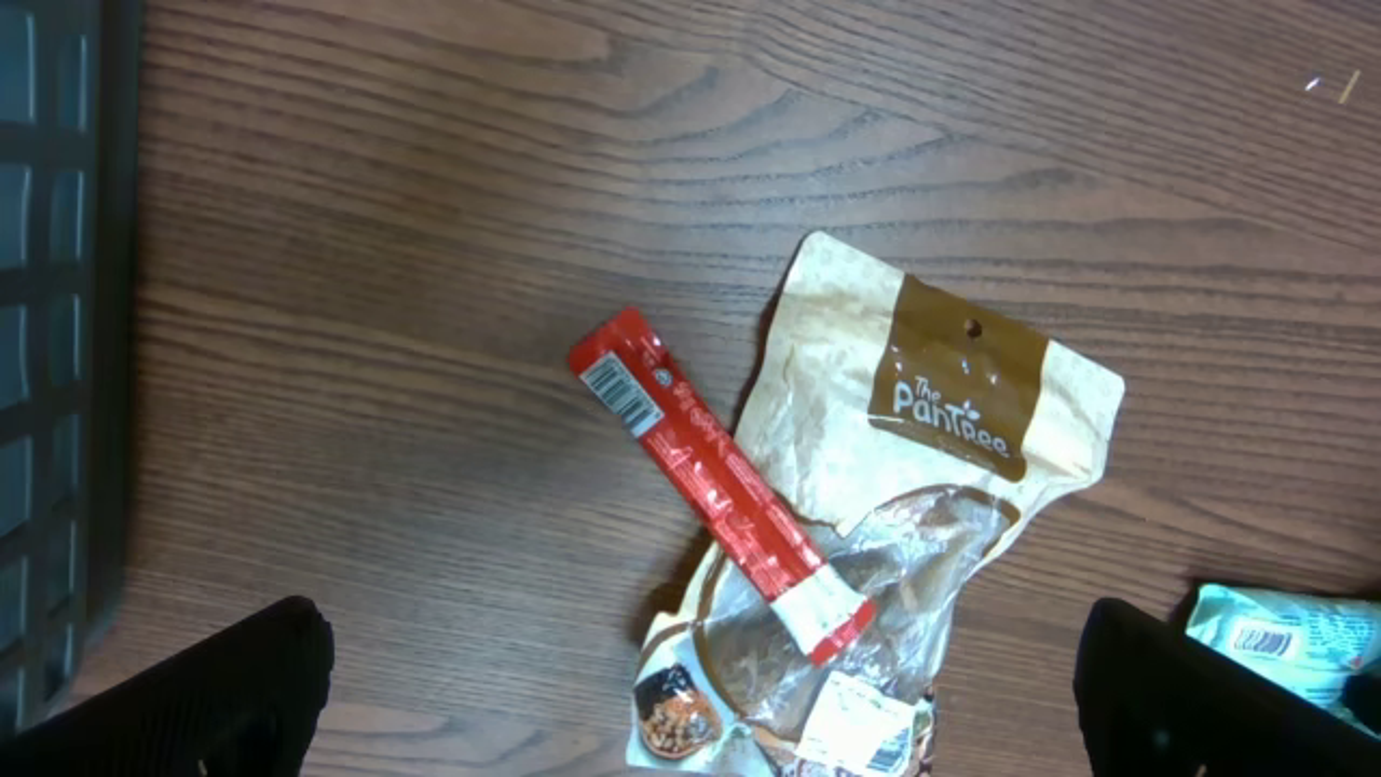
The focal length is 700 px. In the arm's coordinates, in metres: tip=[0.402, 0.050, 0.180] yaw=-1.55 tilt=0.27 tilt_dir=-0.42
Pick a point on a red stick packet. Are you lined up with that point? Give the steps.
Red stick packet: at (620, 359)
Where the gripper would land: (637, 380)
Error right in the image: about -0.007 m
Error up in the image: about 0.008 m
Image right, in the arm's axes = (cos(yaw), sin(yaw)) = (cos(-1.55), sin(-1.55)) = (0.021, -1.000)
Image up, in the arm's axes = (-sin(yaw), cos(yaw)) = (1.000, 0.021)
Move = error right * image right + error up * image up = -0.007 * (0.021, -1.000) + 0.008 * (1.000, 0.021) = (0.008, 0.007) m
Goal = tip + move = (0.402, 0.050) + (0.008, 0.007) = (0.410, 0.057) m
Length of the move = sqrt(0.008^2 + 0.007^2) = 0.011 m
Lined up (within 0.02 m)? 0.011 < 0.02, so yes
